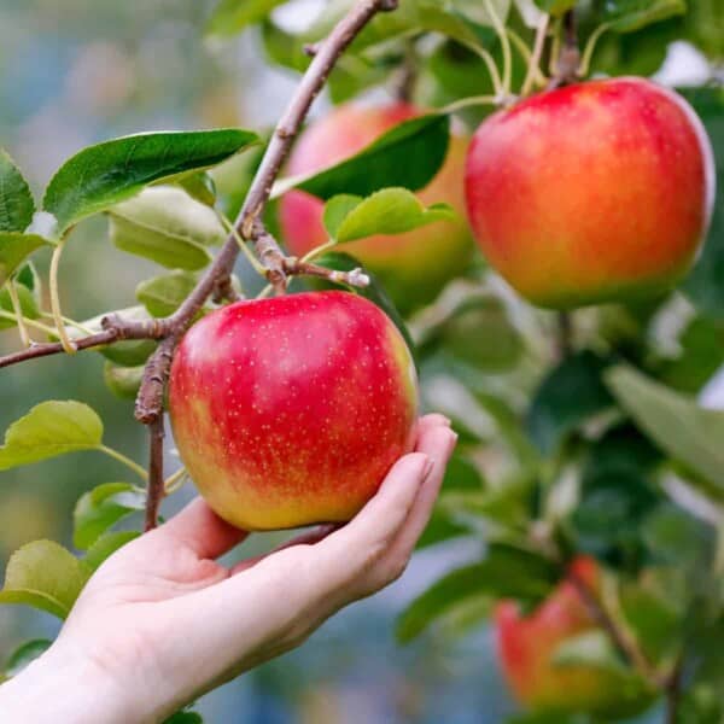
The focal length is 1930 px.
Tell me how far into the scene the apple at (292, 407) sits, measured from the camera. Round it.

59 centimetres

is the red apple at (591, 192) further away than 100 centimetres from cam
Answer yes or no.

no

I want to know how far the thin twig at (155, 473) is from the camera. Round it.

61 centimetres

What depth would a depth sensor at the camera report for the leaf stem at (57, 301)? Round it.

59 centimetres

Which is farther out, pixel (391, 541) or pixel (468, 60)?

pixel (468, 60)

